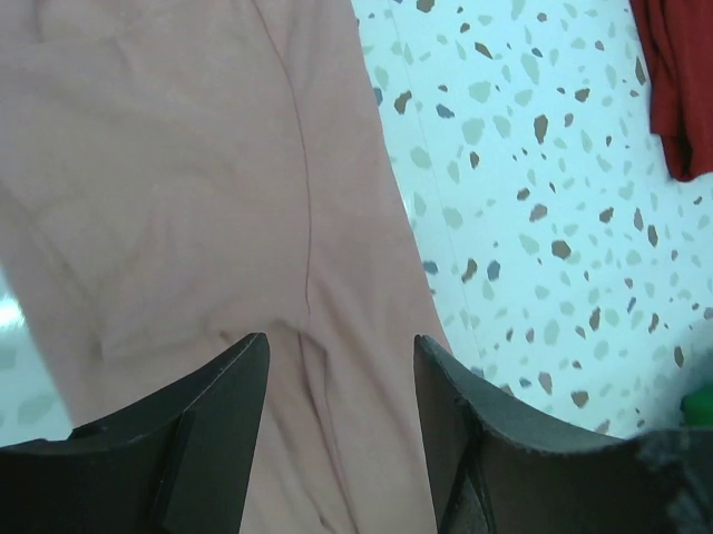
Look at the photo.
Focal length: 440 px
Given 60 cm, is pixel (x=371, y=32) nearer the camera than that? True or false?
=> True.
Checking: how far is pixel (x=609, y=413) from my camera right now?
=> Around 37.9 cm.
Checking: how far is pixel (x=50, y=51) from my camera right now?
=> Around 23.8 cm.
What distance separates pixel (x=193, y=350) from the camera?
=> Around 26.0 cm.
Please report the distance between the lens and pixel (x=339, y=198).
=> Around 29.5 cm.
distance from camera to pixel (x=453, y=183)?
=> Around 32.8 cm.
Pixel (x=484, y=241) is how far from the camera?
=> Around 33.6 cm.
